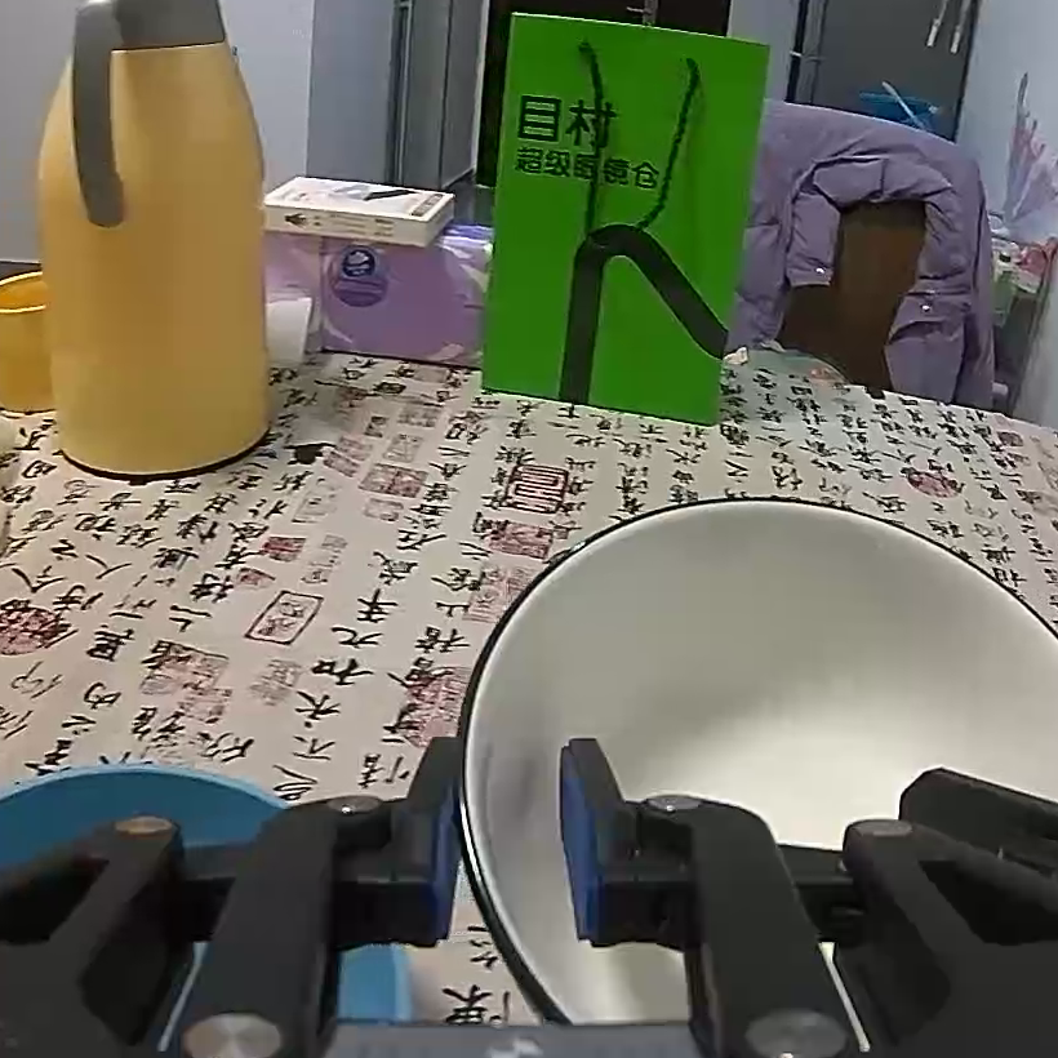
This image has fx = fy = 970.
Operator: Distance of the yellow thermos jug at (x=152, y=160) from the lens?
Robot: roughly 46.5 cm
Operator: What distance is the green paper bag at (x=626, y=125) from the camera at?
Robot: roughly 60.1 cm
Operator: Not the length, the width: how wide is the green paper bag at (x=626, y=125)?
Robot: roughly 17.1 cm
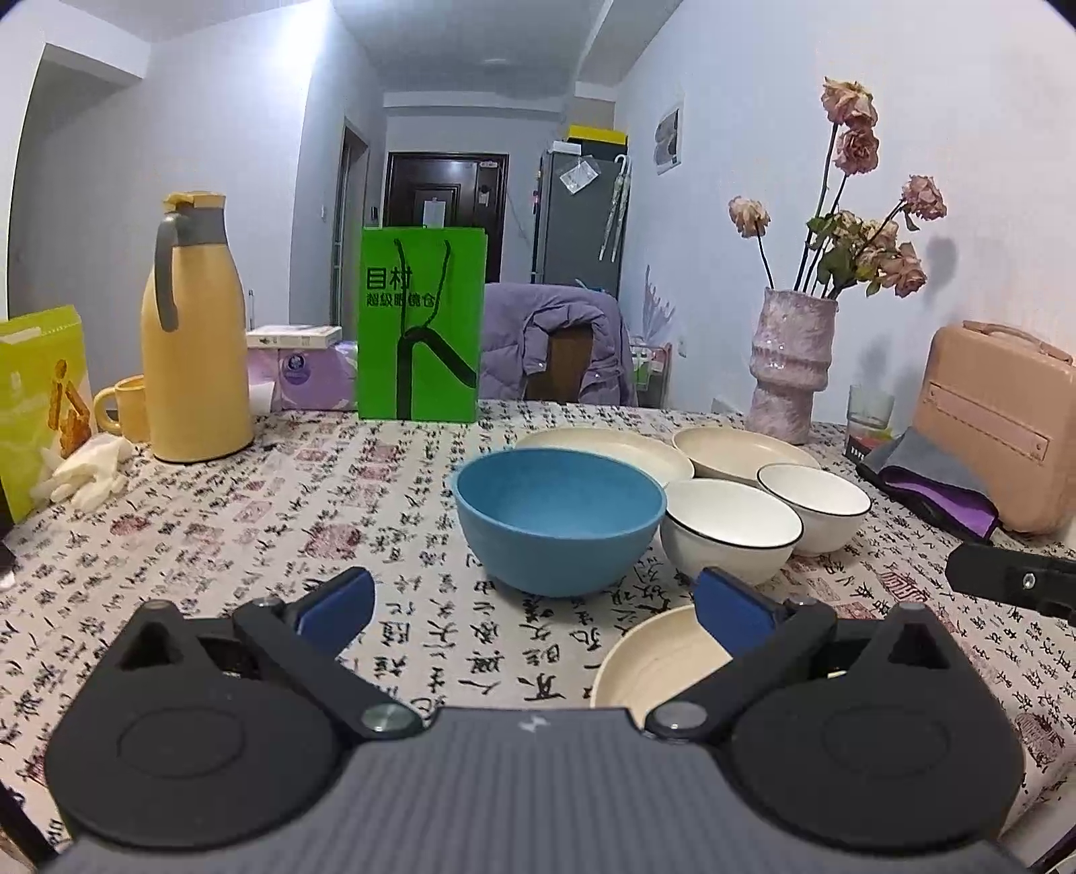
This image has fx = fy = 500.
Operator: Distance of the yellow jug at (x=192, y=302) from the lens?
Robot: roughly 44.3 cm
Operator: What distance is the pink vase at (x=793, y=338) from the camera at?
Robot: roughly 68.4 cm
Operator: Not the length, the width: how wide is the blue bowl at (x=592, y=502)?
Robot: roughly 12.5 cm
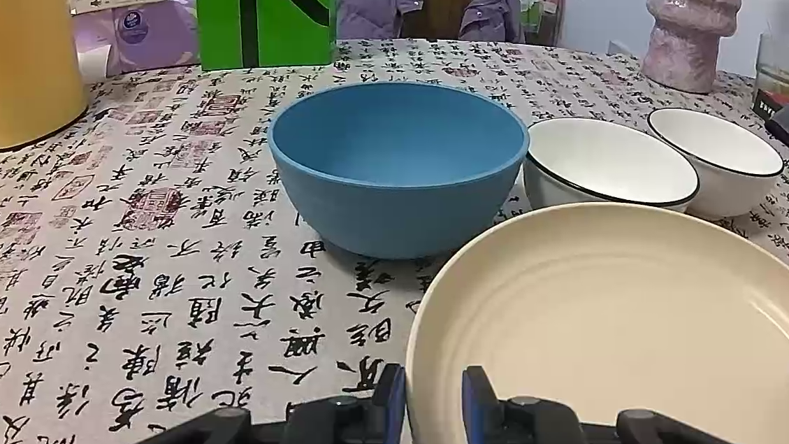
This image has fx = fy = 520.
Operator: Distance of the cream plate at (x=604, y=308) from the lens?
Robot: roughly 22.4 cm
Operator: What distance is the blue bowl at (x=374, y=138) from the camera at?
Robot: roughly 35.9 cm
